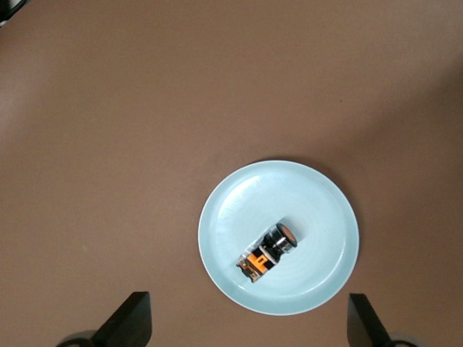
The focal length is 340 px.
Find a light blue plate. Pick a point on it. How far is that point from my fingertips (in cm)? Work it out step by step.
Where the fingertips would meet: pixel (249, 311), depth ~ 16.4 cm
Light blue plate: pixel (266, 193), depth ~ 39.0 cm
Forward = object depth - fingertip depth = 39.0 - 16.4 = 22.6 cm
Right of the fingertips ~ 0.6 cm
Down from the fingertips ~ -5.2 cm
Distance = sqrt(forward**2 + right**2 + down**2) = sqrt(22.6**2 + 0.6**2 + (-5.2)**2) = 23.2 cm
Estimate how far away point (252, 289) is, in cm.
40.8
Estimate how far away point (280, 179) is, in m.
0.385
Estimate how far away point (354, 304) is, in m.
0.137
